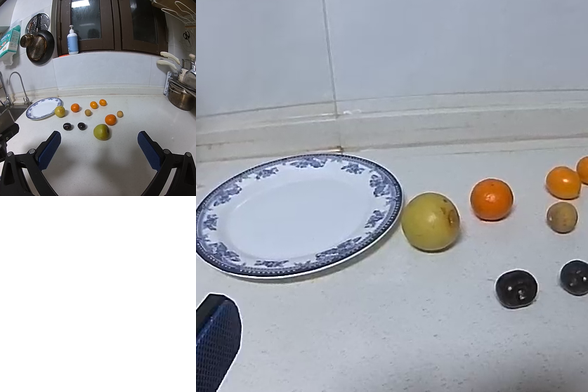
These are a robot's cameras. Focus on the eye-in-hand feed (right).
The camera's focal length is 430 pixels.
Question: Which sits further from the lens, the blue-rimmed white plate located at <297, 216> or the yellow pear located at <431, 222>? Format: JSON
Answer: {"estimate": "blue-rimmed white plate"}

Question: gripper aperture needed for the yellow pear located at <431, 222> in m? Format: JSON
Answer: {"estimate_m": 0.049}

